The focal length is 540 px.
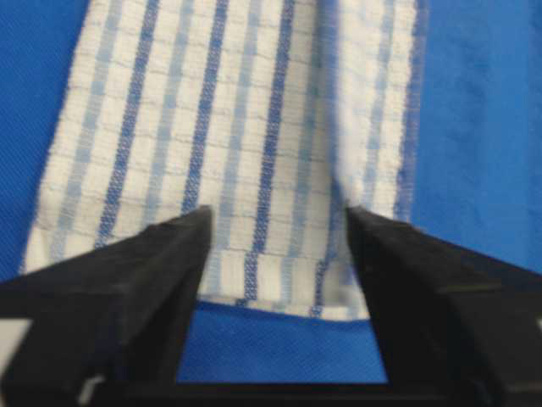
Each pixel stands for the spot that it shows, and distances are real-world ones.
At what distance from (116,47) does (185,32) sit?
0.029 meters

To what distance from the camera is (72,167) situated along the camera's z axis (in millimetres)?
206

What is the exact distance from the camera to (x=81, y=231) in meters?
0.202

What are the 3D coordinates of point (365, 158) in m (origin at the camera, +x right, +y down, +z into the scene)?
(0.043, -0.017, 0.221)

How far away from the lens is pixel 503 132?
227mm

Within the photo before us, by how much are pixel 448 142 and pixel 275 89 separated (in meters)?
0.075

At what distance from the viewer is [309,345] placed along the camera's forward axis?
20.5cm

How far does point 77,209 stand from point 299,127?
0.093m

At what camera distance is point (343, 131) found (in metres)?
0.220

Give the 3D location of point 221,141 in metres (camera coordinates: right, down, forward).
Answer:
(-0.016, -0.024, 0.217)

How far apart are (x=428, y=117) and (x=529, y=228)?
0.062 metres

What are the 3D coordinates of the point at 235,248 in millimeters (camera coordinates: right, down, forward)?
(-10, 18, 209)

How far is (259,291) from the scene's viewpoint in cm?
20.6

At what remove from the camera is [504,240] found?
0.717 ft

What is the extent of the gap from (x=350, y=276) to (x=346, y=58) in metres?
0.091

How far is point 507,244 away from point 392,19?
4.22 inches

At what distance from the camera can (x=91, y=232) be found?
0.202 meters

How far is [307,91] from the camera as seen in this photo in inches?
8.86
